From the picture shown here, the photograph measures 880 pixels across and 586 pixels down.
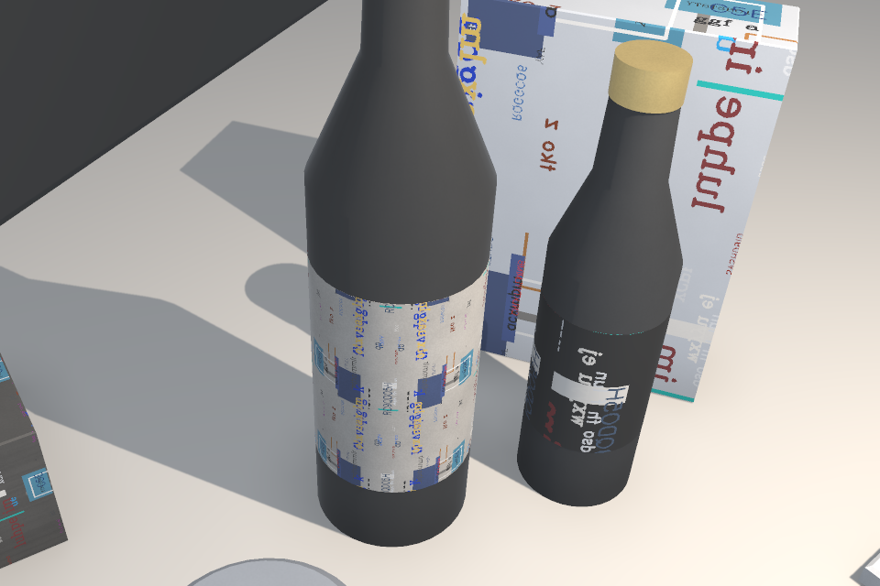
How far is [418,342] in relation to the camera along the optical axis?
38.5 centimetres

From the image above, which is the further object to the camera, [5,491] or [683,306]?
[683,306]

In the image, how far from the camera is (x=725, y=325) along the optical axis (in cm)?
61.1

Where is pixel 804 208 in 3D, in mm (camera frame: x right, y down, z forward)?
(276, -64, 728)

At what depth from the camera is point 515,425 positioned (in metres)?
0.532

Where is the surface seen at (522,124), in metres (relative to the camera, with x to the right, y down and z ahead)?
(0.041, -0.085, 0.483)

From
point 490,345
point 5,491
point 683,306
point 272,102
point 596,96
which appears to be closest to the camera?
point 5,491

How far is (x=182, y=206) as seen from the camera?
27.07 inches

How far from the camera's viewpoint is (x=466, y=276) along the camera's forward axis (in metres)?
0.377

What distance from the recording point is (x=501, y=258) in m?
0.535

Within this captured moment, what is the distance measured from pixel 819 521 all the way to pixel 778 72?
0.227 meters

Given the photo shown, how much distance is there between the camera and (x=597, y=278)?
1.327 feet

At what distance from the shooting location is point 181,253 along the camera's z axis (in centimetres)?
64.3

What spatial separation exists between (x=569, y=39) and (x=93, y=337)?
1.074 ft

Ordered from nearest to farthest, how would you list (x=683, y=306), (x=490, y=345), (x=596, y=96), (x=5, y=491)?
(x=5, y=491) < (x=596, y=96) < (x=683, y=306) < (x=490, y=345)

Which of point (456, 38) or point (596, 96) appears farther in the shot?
point (456, 38)

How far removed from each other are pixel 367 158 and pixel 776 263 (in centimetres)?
41.6

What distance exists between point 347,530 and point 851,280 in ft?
1.304

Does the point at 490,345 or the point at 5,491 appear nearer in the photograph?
the point at 5,491

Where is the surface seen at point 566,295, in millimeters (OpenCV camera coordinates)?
(55, 1, 417)

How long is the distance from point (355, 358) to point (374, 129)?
0.328ft

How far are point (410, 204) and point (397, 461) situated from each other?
0.437 feet

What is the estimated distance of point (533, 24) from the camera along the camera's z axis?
0.451m
